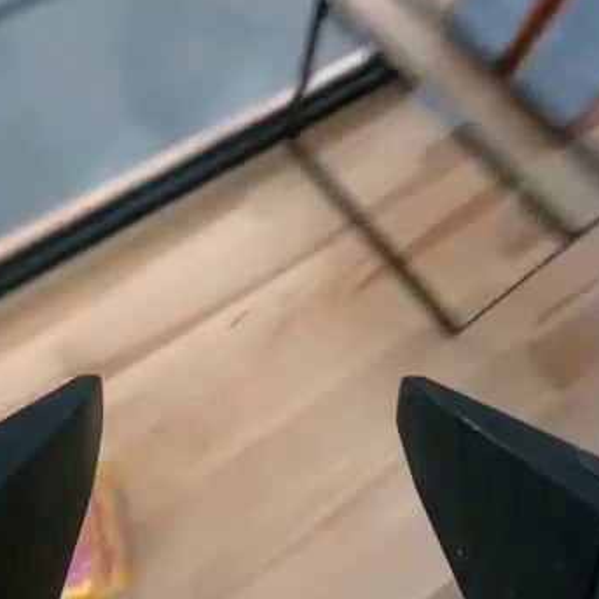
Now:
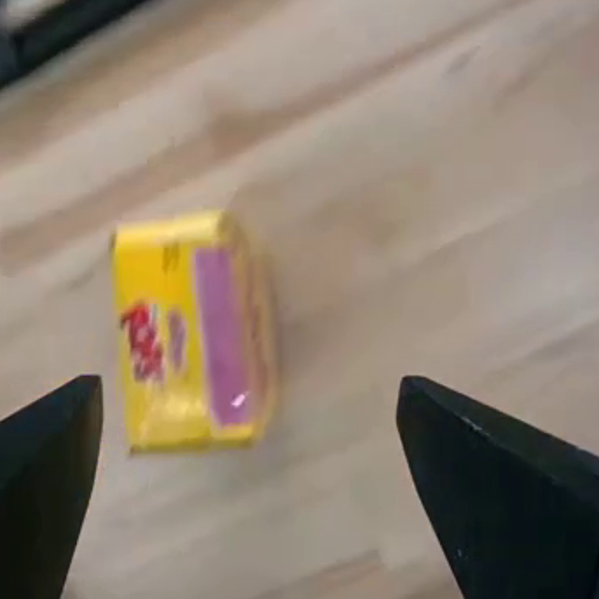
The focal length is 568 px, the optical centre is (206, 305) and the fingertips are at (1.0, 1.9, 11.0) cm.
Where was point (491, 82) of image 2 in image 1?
[258, 331]
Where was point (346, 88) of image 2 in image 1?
[162, 340]
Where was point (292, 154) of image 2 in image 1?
[127, 389]
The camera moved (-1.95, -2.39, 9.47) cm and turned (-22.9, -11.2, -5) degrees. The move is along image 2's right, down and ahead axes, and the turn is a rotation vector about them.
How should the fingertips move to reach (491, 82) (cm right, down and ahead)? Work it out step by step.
Same point in image 1: (258, 331)
Lens distortion: small
With the camera's turn undone = (258, 331) rotated by (22.9, 11.2, 5) degrees = (390, 101)
Shift in x = 390 − 491 = -101 px
Pixels from centre = 390 − 206 = 184 px
Depth = (focal length × move right − pixels from centre × move ahead) ÷ shift = (568 × (-1.95) − 184 × 9.47) ÷ (-101) = (-1107.6 − 1742.48) ÷ (-101) = -2850.08 ÷ (-101) = 28.2 cm
Right of the camera ≈ 14.3 cm
Down from the camera ≈ -11.2 cm
Offset = (right, down, depth) − fingertips = (14.3, -11.2, 28.2) − (1.0, 1.9, 11.0) = (13.3, -13.1, 17.2) cm
Between the fingers? no
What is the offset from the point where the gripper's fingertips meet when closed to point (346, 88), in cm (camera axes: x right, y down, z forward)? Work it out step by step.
Same point in image 1: (162, 340)
Lens distortion: small
With the camera's turn undone = (162, 340) rotated by (22.9, 11.2, 5) degrees = (283, 105)
Shift in x = 283 − 346 = -63 px
Pixels from centre = 283 − 206 = 77 px
Depth = (focal length × move right − pixels from centre × move ahead) ÷ shift = (568 × (-1.95) − 77 × 9.47) ÷ (-63) = (-1107.6 − 729.19) ÷ (-63) = -1836.79 ÷ (-63) = 29.2 cm
Right of the camera = (x − centre x) × depth ÷ focal length = (346 − 206) × 29.2 ÷ 568 = 7.2 cm
Down from the camera = (y − centre y) × depth ÷ focal length = (88 − 305) × 29.2 ÷ 568 = -11.2 cm
Offset = (right, down, depth) − fingertips = (7.2, -11.2, 29.2) − (1.0, 1.9, 11.0) = (6.2, -13.1, 18.2) cm
Between the fingers? no
